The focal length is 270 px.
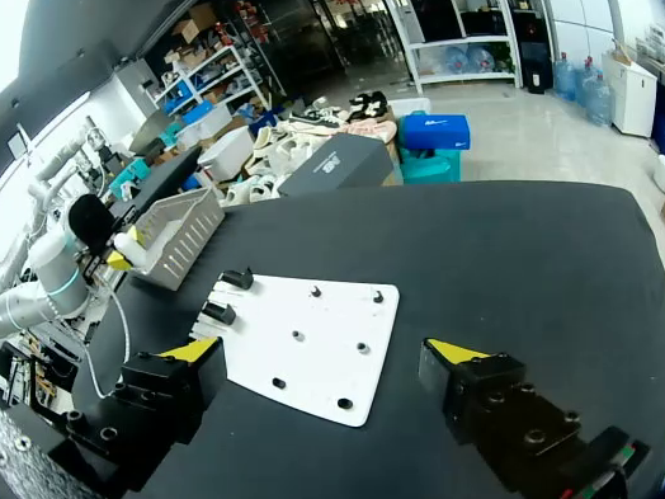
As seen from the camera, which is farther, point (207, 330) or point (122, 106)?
point (122, 106)

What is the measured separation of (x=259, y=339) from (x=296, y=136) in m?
0.953

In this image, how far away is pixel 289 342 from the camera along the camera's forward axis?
0.981 feet

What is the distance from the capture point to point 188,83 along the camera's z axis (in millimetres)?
3109

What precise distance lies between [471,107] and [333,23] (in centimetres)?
309.2

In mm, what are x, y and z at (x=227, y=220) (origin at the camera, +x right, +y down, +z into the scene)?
(-236, -65, 569)

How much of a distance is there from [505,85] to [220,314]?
3217mm

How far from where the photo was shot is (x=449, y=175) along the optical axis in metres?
1.102

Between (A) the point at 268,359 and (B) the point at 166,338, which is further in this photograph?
(B) the point at 166,338

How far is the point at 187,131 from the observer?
2356mm

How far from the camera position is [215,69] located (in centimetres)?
305.0

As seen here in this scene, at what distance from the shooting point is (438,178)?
110.9 centimetres

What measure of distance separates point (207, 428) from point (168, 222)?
0.678 m

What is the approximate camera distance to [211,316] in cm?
34.9

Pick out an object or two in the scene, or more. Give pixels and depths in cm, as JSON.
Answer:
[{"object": "board", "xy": [306, 332], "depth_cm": 30.0}]

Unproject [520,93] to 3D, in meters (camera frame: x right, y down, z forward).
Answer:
(1.913, -1.547, 1.847)

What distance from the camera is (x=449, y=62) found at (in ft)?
7.176

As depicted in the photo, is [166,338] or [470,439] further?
[166,338]
